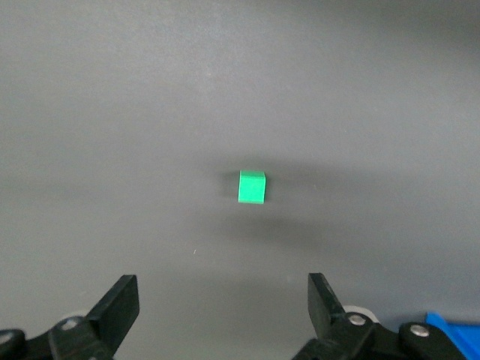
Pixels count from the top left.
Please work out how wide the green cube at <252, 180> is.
0.035 m

